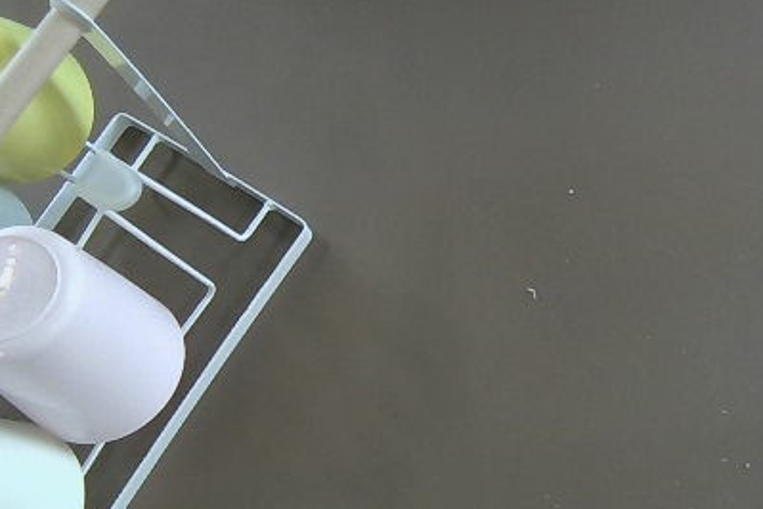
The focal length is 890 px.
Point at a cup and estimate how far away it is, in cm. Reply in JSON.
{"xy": [73, 343], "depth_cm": 33.6}
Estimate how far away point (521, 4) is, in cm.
52.8
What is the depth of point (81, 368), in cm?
34.6
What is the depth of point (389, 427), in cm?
47.8
